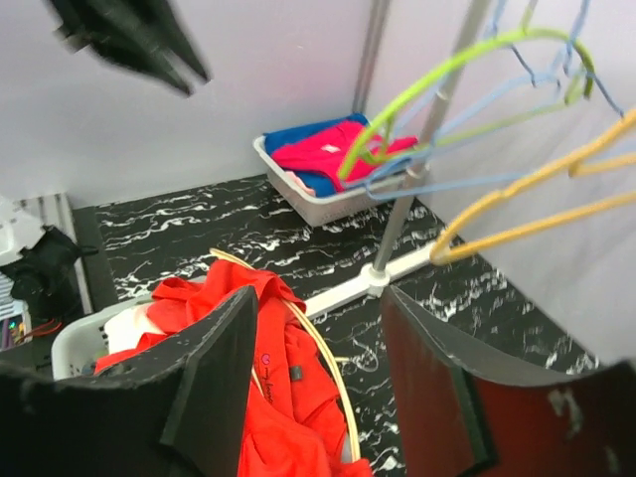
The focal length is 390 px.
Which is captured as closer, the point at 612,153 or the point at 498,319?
the point at 612,153

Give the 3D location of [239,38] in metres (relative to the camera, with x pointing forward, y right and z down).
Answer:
(0.784, -0.166, -0.415)

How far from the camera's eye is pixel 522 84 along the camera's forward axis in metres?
0.670

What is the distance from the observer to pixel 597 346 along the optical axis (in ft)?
2.257

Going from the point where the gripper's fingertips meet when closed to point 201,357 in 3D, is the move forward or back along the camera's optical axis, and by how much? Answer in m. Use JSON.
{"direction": "back", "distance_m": 0.069}

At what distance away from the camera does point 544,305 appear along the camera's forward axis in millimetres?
759

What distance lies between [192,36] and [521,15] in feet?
1.928

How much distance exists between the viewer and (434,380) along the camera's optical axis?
0.076 metres

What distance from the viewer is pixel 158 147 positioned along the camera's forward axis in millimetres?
846

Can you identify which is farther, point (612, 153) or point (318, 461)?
point (612, 153)

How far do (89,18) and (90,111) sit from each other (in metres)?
0.559

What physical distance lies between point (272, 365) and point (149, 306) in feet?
0.541

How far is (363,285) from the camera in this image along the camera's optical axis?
28.12 inches

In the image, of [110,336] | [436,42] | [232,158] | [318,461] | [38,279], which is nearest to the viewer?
[318,461]

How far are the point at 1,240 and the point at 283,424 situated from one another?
415 mm

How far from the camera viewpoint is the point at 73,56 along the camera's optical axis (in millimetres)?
663

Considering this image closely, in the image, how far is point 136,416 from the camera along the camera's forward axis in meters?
0.051

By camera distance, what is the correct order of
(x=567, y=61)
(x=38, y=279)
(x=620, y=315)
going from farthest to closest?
1. (x=620, y=315)
2. (x=567, y=61)
3. (x=38, y=279)

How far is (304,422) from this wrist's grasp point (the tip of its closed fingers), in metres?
0.329

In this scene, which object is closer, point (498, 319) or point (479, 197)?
point (498, 319)

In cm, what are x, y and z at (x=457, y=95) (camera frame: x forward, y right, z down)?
(79.0, 27.7, -30.0)

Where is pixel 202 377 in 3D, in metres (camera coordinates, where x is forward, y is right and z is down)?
(0.077, -0.024, 0.027)

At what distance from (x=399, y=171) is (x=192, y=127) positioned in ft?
1.532

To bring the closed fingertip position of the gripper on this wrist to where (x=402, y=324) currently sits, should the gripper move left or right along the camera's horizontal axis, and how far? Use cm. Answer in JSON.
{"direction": "right", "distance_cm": 2.4}

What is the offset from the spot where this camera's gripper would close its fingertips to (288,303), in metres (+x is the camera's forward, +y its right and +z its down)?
(0.400, -0.045, 0.066)

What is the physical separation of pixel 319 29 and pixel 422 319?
0.902 meters

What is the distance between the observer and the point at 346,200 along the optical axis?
806 mm
